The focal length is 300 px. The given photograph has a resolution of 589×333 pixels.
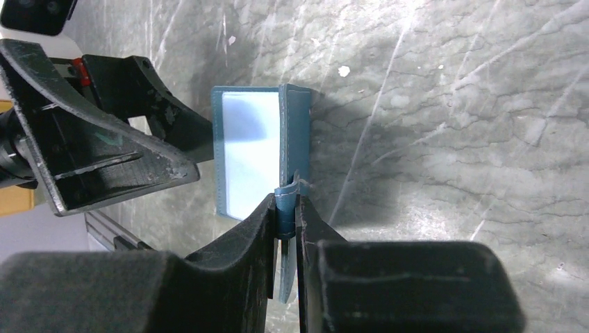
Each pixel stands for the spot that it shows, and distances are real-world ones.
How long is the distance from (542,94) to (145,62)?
282mm

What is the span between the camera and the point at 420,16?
0.486 ft

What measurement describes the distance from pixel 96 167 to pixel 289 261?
0.127 metres

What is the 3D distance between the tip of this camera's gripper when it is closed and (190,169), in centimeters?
6.8

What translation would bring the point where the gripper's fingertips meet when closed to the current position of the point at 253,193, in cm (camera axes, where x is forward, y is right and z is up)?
(7.1, -2.8, -0.2)

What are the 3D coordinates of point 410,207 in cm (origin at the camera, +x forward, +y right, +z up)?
(16.7, 6.1, -2.3)

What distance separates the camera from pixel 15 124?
0.207 meters

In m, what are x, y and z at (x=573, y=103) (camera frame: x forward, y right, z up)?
(0.117, 0.107, 0.024)

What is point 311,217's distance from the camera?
110 millimetres

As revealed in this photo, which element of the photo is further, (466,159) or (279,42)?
(279,42)

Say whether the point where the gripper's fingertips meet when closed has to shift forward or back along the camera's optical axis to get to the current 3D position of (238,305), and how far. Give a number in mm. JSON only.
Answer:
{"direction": "back", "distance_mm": 90}

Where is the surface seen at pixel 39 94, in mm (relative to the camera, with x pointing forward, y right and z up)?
(170, -149, 40)

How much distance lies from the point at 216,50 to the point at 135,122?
171 millimetres

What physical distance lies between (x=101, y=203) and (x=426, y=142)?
18.9cm

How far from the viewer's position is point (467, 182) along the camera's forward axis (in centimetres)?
14.6

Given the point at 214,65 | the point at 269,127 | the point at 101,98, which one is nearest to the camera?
the point at 269,127

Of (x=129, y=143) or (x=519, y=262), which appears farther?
(x=129, y=143)

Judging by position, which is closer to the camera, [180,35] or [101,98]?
[101,98]

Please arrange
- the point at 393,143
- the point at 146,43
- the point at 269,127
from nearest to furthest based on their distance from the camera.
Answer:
the point at 393,143 < the point at 269,127 < the point at 146,43

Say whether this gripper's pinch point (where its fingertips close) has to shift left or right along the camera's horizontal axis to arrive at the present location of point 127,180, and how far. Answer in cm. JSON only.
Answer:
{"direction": "left", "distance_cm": 9.9}

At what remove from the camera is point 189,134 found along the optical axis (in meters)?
0.257

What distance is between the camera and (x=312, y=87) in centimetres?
19.9

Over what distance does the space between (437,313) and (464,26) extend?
0.481 feet

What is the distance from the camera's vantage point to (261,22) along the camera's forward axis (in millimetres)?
219

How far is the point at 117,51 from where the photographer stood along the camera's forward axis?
1.315 ft

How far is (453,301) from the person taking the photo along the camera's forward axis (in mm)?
30
